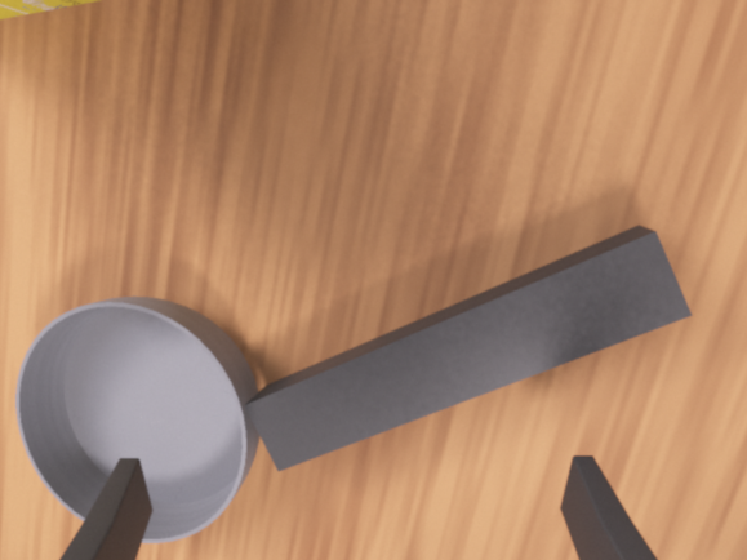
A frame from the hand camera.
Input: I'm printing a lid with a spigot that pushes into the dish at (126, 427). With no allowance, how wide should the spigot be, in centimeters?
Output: Approximately 7.8 centimetres
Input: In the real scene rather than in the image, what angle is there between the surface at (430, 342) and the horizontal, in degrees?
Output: Approximately 0°
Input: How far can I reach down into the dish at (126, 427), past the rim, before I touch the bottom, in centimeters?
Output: Approximately 1.9 centimetres
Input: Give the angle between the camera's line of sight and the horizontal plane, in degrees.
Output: Approximately 76°
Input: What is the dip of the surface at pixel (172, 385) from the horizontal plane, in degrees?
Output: Approximately 0°
